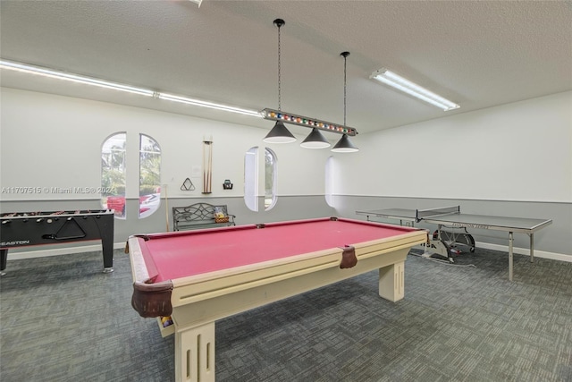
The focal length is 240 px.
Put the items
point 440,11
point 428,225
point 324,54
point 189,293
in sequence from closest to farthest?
point 189,293, point 440,11, point 324,54, point 428,225

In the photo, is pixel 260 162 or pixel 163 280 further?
pixel 260 162

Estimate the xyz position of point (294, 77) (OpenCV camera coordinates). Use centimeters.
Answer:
(12, -166, 350)

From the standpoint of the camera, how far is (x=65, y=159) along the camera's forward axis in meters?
4.33

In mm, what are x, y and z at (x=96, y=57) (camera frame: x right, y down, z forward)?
(-2329, -1633, 2939)

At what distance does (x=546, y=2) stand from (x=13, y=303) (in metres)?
5.83

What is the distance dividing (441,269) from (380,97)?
2998 mm

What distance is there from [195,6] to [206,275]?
7.61 feet

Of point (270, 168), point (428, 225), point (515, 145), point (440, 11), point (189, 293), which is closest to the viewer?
point (189, 293)

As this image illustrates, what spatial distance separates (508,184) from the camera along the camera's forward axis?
179 inches

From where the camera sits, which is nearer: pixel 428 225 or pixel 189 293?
pixel 189 293

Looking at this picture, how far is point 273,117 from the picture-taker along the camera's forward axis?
2801 mm

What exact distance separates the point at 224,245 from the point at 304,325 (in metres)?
1.03

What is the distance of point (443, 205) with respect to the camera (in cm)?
543

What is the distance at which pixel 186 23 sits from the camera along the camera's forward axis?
237 cm

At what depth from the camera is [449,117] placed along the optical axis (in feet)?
17.4

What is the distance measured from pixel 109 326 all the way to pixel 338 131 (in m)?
3.35

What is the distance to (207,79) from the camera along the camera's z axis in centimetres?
354

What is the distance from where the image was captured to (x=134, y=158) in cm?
488

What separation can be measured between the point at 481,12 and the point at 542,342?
2.87m

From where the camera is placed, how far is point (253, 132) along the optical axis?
20.8 ft

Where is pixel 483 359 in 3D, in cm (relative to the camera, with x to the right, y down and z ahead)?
(143, 122, 175)

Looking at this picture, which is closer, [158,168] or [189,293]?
[189,293]
